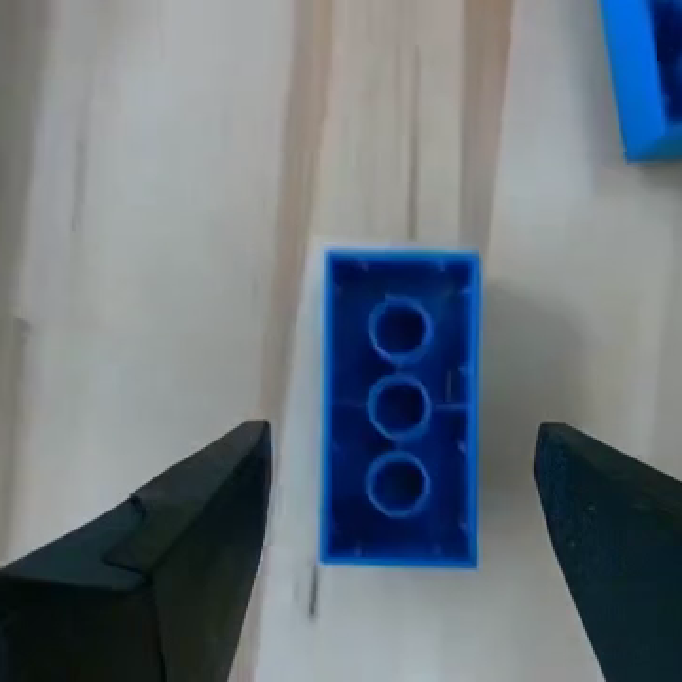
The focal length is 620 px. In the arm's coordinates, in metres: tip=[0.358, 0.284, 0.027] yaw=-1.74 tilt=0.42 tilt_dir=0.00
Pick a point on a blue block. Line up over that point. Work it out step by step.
Blue block: at (400, 410)
Going straight down, the gripper lands at: (414, 444)
Offset right in the picture ≈ -0.003 m
Offset up in the picture ≈ 0.008 m
Picture right, in the arm's axes = (cos(yaw), sin(yaw)) = (cos(-1.74), sin(-1.74)) = (-0.168, -0.986)
Picture up, in the arm's axes = (-sin(yaw), cos(yaw)) = (0.986, -0.168)
Move = offset right × picture right + offset up × picture up = -0.003 × (-0.168, -0.986) + 0.008 × (0.986, -0.168) = (0.008, 0.002) m
New position = tip + move = (0.358, 0.284) + (0.008, 0.002) = (0.366, 0.286) m
Distance to move = √(0.008² + 0.002²) = 0.008 m
Already lined up (within 0.02 m)? 0.008 < 0.02, so yes
